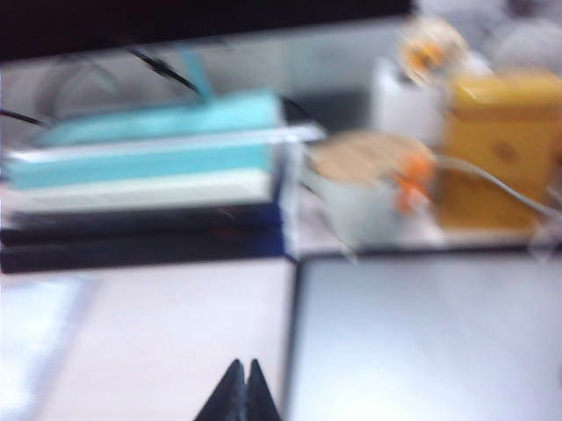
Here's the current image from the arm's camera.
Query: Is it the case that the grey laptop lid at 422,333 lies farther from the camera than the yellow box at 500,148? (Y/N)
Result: N
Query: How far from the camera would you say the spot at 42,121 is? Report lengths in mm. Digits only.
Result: 569
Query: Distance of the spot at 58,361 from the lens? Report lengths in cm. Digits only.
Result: 28.6
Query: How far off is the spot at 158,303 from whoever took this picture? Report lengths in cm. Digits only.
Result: 32.9
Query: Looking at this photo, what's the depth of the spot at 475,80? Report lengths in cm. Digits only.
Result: 33.4
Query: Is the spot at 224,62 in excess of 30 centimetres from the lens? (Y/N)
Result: Y
